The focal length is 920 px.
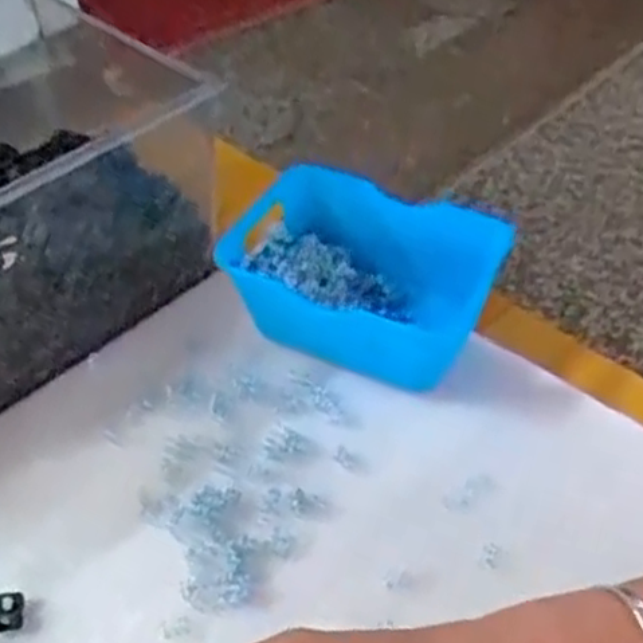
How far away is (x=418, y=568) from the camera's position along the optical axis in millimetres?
464

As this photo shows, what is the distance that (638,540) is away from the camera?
18.12 inches

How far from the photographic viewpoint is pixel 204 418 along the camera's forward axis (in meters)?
0.544

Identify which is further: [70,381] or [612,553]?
[70,381]

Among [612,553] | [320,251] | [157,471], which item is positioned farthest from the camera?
[320,251]

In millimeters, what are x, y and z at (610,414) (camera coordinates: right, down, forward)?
(162, 52, 505)

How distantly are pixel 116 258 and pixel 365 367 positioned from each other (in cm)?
16.2

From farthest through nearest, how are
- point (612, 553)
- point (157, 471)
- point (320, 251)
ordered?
point (320, 251), point (157, 471), point (612, 553)

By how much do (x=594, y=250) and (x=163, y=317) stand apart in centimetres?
90.9

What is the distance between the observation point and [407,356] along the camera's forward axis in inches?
21.01

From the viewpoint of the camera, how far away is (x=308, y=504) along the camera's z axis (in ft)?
1.607

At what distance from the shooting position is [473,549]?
1.539ft

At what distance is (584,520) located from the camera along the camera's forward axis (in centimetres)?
47.1

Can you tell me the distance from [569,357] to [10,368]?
33.7cm

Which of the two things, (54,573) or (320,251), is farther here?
(320,251)

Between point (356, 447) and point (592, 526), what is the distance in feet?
0.443

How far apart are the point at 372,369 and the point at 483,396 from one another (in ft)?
0.221

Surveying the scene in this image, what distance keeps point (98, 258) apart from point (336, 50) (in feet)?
3.444

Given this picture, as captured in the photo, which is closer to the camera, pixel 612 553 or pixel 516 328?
pixel 612 553

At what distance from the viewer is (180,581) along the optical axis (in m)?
0.464

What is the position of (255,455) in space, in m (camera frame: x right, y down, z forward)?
(-0.036, 0.075, 0.516)

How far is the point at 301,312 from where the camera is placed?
535 millimetres

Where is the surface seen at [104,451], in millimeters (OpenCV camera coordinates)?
(-124, 75, 534)
